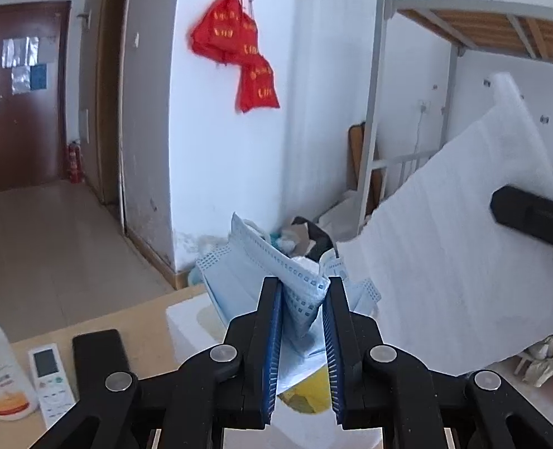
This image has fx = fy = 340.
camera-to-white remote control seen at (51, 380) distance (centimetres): 33
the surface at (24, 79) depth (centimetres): 270
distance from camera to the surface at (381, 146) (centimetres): 245
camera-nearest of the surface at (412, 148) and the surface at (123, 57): surface at (123, 57)
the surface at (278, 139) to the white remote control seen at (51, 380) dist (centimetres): 179
